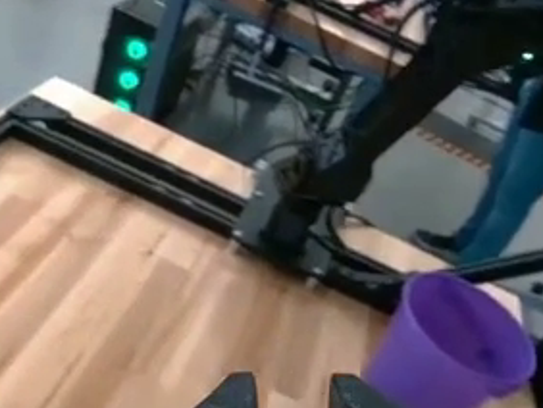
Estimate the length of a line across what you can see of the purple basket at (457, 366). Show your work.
Actual size ≈ 13.4 cm
Edge pixels: (389, 324), (519, 386)
Size in the image = sqrt((519 - 389)^2 + (386 - 324)^2) = 144 px
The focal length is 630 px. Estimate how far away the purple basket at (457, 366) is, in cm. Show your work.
Distance = focal length * actual size / size in the image = 630 * 13.4 / 144 = 58.6 cm
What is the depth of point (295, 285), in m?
0.765
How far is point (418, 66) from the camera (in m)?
0.561
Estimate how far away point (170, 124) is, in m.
2.370
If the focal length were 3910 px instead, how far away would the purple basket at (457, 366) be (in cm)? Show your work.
Distance = focal length * actual size / size in the image = 3910 * 13.4 / 144 = 363.8 cm
